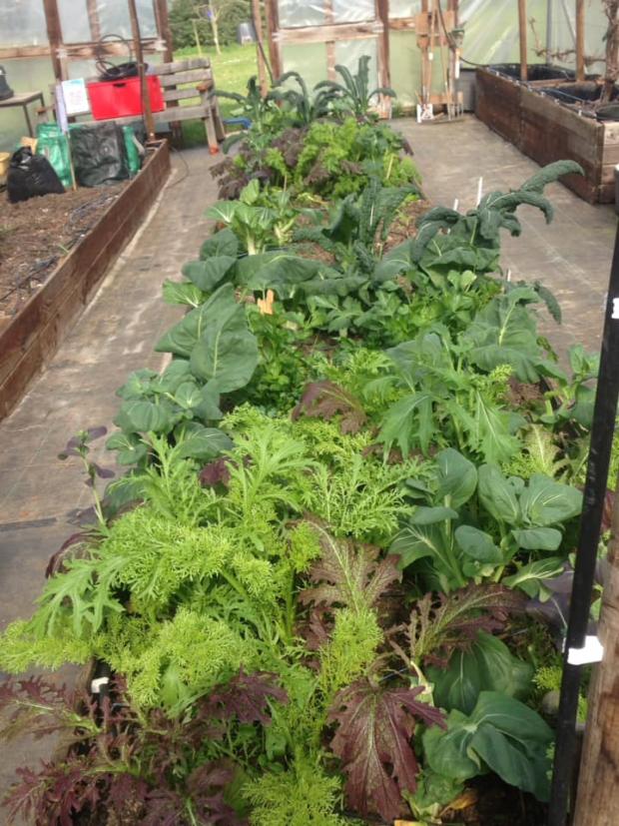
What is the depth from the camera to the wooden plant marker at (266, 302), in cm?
386.1
